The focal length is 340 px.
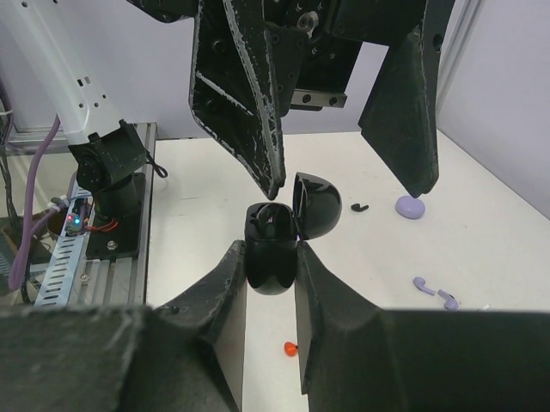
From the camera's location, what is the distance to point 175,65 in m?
0.706

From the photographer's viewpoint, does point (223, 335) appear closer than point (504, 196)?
Yes

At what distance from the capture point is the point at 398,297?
0.453m

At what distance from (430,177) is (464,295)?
1.231 ft

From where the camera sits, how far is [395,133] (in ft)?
0.616

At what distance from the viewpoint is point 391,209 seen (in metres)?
0.598

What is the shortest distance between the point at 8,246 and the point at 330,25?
46.8 centimetres

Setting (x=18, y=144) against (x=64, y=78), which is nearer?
(x=64, y=78)

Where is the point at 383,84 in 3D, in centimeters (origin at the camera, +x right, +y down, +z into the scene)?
(6.3, -7.3, 19.5)

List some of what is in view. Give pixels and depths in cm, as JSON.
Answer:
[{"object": "lid", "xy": [318, 206], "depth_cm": 12.7}, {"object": "table", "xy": [206, 184], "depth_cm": 60.9}, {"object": "red bud", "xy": [290, 348], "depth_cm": 37.9}, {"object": "black bud", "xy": [356, 208], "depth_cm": 58.7}, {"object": "black case", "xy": [270, 276], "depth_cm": 12.6}, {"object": "lavender case", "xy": [410, 206], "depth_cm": 57.8}]

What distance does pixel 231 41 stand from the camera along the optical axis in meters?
0.161

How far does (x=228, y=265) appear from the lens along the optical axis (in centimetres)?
11.2

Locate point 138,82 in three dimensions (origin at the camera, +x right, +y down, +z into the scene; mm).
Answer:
(-294, -269, 711)

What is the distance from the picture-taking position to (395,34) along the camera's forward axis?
0.609 ft

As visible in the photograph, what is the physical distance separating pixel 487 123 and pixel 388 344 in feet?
2.843

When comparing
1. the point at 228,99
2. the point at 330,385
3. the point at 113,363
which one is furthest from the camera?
the point at 228,99

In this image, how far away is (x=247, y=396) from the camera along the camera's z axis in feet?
1.129

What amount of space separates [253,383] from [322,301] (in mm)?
320
